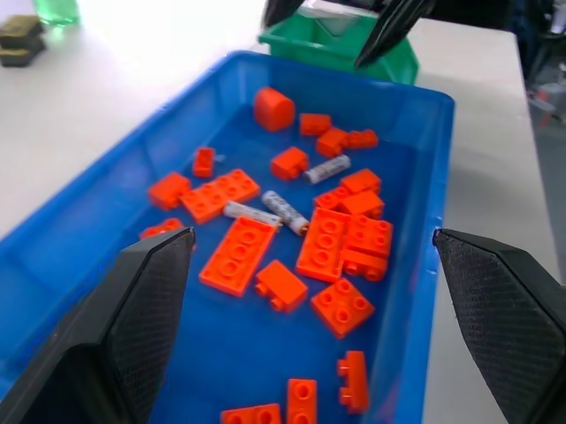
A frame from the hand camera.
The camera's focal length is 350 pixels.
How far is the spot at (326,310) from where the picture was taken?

8.5 inches.

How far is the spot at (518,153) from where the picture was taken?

14.4 inches.

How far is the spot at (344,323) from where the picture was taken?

8.2 inches.

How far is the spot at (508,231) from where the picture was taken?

11.3 inches.

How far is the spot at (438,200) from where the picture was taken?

8.6 inches.

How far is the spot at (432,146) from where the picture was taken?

11.2 inches.

